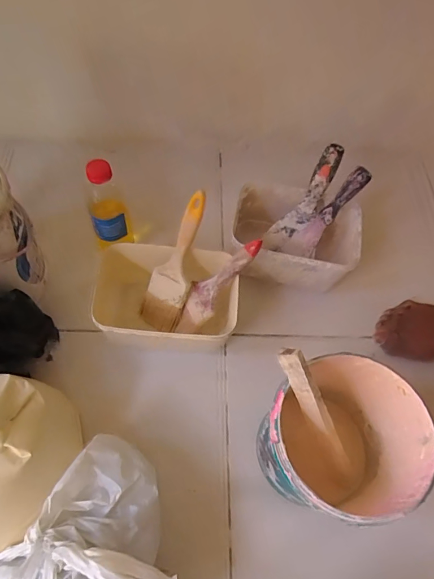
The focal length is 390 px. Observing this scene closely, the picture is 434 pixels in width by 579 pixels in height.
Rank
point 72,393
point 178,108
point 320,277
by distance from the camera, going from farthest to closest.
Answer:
point 178,108
point 320,277
point 72,393

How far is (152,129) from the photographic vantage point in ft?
2.55

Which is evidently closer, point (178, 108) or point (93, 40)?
point (93, 40)

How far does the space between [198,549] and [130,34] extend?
26.79 inches

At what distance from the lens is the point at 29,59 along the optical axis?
22.33 inches

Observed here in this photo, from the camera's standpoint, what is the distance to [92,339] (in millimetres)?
584

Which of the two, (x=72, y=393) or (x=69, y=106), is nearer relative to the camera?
(x=72, y=393)

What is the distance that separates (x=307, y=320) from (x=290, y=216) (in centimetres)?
17.0

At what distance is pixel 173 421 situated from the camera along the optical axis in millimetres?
554

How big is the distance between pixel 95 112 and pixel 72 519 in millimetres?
642

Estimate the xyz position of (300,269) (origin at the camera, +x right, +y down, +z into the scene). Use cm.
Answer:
(12.6, -2.9, 60.8)

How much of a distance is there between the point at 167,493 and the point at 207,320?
0.24m

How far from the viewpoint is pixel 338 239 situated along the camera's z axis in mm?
688

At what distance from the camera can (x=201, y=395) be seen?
57.3cm

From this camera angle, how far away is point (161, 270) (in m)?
0.58

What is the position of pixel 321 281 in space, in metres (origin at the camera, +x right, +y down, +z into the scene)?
(0.166, -0.011, 0.642)

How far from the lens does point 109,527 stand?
0.39 meters

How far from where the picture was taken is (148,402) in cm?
55.6

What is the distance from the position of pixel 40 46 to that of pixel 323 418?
0.60 meters

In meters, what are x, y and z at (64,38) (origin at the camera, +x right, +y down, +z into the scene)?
(-0.203, -0.330, 0.532)

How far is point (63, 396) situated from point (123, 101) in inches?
19.89

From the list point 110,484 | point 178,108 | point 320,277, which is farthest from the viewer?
point 178,108

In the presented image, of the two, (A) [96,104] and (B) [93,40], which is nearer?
(B) [93,40]
